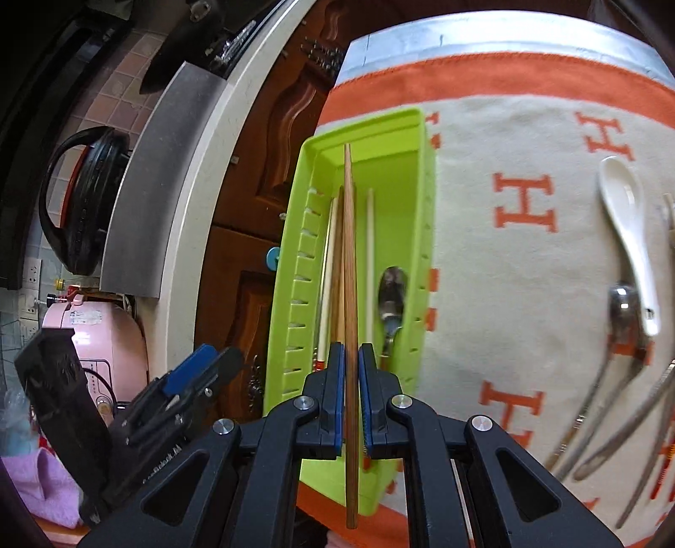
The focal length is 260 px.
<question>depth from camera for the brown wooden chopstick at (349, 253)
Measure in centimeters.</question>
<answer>13.3 cm</answer>
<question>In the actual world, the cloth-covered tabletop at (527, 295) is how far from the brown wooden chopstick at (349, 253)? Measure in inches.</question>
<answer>4.7 in</answer>
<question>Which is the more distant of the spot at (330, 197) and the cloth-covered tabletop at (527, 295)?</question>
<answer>the spot at (330, 197)</answer>
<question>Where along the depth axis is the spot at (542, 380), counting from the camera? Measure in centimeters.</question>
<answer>12.7 cm</answer>
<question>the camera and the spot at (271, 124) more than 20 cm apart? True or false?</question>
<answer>true</answer>
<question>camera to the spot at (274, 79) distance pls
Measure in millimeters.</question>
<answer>306 mm</answer>
